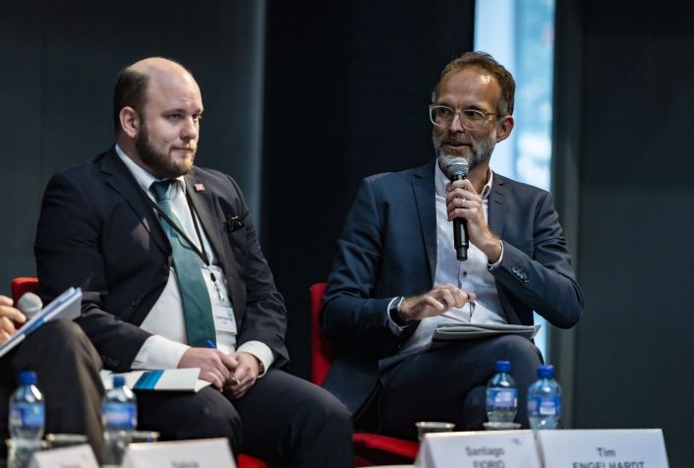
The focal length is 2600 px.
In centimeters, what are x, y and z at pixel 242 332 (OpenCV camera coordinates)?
(-30, 29, 756)

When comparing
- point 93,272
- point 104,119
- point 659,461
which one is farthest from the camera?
point 104,119

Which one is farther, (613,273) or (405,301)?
(613,273)

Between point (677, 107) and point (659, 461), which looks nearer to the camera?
point (659, 461)

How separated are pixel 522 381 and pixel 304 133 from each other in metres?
3.42

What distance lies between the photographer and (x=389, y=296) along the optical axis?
25.6 feet

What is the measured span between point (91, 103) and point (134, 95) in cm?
255

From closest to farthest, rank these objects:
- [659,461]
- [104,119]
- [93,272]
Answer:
[659,461]
[93,272]
[104,119]

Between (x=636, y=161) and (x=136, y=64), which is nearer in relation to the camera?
(x=136, y=64)

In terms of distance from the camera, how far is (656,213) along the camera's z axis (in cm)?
1056

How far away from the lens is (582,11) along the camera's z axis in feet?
35.4

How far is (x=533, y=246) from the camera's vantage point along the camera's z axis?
805cm

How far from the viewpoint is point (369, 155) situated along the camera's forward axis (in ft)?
32.6

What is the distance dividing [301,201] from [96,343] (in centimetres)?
338

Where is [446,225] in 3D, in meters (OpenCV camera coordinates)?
(0.31, -0.03, 7.96)

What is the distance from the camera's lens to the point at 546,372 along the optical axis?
625 centimetres

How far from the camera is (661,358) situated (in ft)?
34.6

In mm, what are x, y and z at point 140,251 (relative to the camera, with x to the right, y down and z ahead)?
(-569, 47, 7137)

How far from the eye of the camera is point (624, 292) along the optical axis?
10626 mm

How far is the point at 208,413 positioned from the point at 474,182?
1.90 meters

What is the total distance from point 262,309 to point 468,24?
2668 millimetres

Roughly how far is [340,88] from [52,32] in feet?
3.68

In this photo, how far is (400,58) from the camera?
32.6 ft
